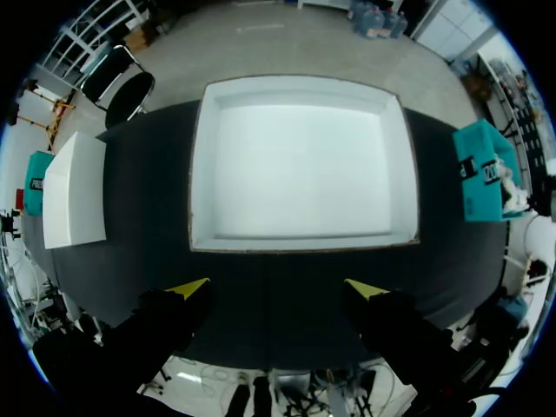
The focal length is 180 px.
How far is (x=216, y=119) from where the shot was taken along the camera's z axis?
0.333 meters

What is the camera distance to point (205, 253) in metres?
0.348

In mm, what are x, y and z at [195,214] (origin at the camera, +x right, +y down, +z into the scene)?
(-127, 1, 259)

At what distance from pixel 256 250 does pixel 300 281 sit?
14.9 centimetres

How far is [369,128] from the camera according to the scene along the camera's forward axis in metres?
0.349

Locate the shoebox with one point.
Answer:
(482,182)

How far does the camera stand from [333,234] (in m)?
0.345

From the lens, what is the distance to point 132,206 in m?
0.349

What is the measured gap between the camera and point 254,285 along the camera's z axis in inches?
13.68

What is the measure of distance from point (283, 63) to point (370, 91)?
547 millimetres

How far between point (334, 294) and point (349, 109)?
0.409 meters

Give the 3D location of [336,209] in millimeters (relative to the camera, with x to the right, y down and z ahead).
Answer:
(112, -8, 347)

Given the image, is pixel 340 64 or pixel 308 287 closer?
pixel 308 287

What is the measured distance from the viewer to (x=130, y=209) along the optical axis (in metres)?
0.349

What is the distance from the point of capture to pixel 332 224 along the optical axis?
13.63 inches

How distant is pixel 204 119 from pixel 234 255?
0.855ft

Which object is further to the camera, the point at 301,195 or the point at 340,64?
the point at 340,64
